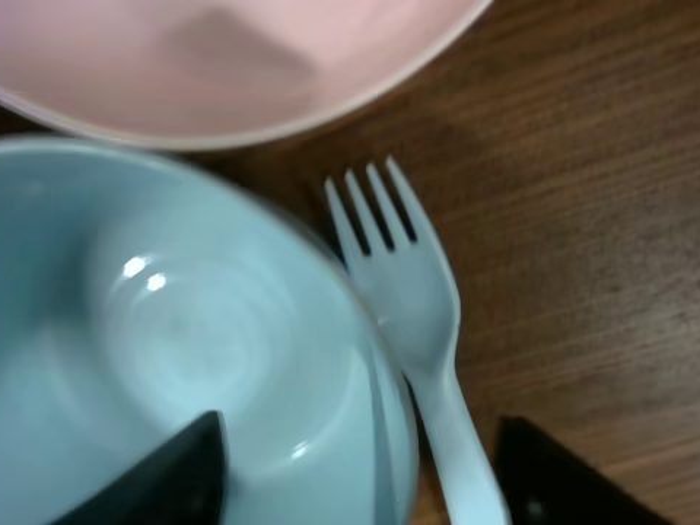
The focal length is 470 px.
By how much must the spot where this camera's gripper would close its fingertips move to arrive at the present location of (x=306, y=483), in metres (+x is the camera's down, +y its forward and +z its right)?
(0.027, 0.037, -0.016)

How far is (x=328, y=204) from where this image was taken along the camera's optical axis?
0.405 ft

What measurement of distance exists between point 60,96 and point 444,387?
11.0cm

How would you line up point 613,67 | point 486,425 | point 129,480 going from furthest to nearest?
point 486,425, point 613,67, point 129,480

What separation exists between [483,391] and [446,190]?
60 mm

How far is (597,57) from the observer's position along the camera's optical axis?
0.351ft

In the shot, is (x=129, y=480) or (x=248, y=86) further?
(x=248, y=86)

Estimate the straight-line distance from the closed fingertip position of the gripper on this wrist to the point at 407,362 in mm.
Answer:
41

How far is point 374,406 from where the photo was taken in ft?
0.403

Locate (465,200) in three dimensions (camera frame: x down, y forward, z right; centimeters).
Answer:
(-1.6, 12.0, 3.0)

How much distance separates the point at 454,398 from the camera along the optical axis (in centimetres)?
13.1

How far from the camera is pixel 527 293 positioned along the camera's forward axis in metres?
0.126

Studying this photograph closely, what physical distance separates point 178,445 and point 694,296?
12.9cm

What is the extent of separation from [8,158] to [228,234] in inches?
1.94

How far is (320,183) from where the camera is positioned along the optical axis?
0.122 m

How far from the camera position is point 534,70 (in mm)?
109

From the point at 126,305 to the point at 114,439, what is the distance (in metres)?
0.040

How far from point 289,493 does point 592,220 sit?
11.1 centimetres

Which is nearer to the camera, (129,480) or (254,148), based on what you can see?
(129,480)

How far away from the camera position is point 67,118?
0.076 metres

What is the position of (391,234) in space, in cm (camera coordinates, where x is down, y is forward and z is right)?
(-0.7, 12.4, 1.1)

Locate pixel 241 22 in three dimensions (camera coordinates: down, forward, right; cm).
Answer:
(-5.7, 11.3, -2.6)

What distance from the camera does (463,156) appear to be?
0.383ft

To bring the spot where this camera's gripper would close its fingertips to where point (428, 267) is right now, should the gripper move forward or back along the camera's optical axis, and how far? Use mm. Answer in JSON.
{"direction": "forward", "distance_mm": 31}

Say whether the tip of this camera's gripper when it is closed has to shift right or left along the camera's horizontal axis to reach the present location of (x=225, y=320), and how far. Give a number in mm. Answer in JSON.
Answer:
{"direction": "left", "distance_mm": 39}

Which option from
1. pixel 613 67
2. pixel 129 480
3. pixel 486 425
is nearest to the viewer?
pixel 129 480
